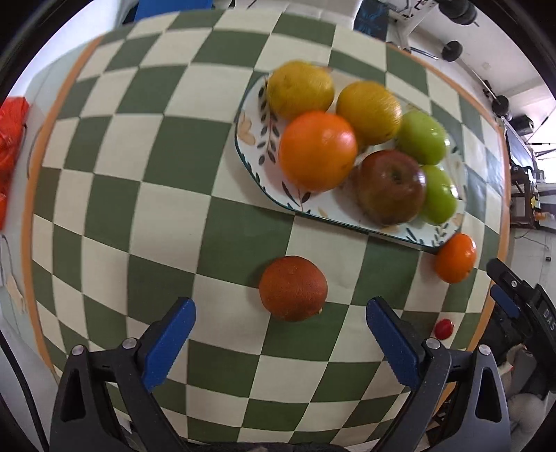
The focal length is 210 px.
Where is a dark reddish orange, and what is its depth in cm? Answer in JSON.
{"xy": [292, 293], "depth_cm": 15.0}
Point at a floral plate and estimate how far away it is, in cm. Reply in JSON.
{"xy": [255, 138], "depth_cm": 16.9}
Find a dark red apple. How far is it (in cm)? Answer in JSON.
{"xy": [390, 187], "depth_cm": 14.0}
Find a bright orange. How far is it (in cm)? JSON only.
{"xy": [456, 257], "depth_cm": 17.3}
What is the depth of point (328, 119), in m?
0.130
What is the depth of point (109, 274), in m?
0.179
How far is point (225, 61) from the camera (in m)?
0.176
